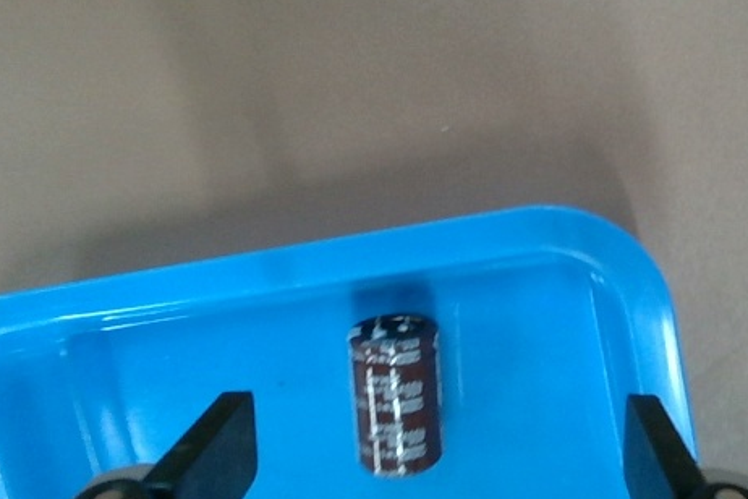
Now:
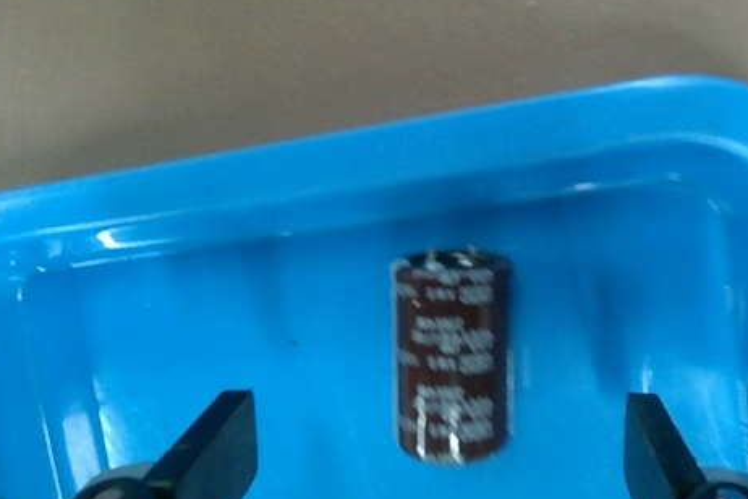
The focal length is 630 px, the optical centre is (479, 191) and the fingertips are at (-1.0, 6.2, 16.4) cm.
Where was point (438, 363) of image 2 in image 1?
[383, 408]
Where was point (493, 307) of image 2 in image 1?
[420, 364]
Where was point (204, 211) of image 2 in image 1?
[211, 299]
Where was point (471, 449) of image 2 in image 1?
[412, 465]
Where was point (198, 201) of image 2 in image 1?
[204, 294]
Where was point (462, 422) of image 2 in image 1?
[403, 447]
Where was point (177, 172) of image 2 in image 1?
[187, 273]
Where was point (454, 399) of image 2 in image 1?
[396, 431]
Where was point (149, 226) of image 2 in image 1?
[167, 309]
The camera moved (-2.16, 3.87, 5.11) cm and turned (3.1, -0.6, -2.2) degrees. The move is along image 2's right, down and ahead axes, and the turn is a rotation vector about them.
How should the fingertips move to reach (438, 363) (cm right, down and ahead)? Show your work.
Match in image 1: (383, 408)
Lens distortion: small
Without the rotation = (383, 408) rotated by (-3.1, 0.6, 2.2) degrees = (379, 443)
Shift in y = 443 - 363 = 80 px
Pixels from centre = 443 - 191 = 252 px
Depth = (focal length * move down - pixels from centre * move ahead) / shift = (630 * 3.87 - 252 * 5.11) / 80 = (2438.1 - 1287.72) / 80 = 1150.38 / 80 = 14.4 cm
Right of the camera = (x - centre x) * depth / focal length = (438 - 479) * 14.4 / 630 = -0.9 cm
Down from the camera = (y - centre y) * depth / focal length = (363 - 191) * 14.4 / 630 = 3.9 cm
From the fingertips = (right, down, depth) - fingertips = (-0.9, 3.9, 14.4) - (-1.0, 6.2, 16.4) = (0.1, -2.3, -2.0) cm
Would closing now pinch that exact spot? no
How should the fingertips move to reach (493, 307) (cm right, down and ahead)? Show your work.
Match in image 1: (420, 364)
Lens distortion: small
Without the rotation = (420, 364) rotated by (-3.1, 0.6, 2.2) degrees = (418, 399)
Shift in y = 399 - 307 = 92 px
Pixels from centre = 399 - 191 = 208 px
Depth = (focal length * move down - pixels from centre * move ahead) / shift = (630 * 3.87 - 208 * 5.11) / 92 = (2438.1 - 1062.88) / 92 = 1375.22 / 92 = 14.9 cm
Right of the camera = (x - centre x) * depth / focal length = (493 - 479) * 14.9 / 630 = 0.3 cm
Down from the camera = (y - centre y) * depth / focal length = (307 - 191) * 14.9 / 630 = 2.7 cm
From the fingertips = (right, down, depth) - fingertips = (0.3, 2.7, 14.9) - (-1.0, 6.2, 16.4) = (1.3, -3.5, -1.5) cm
Would closing now pinch that exact spot? no
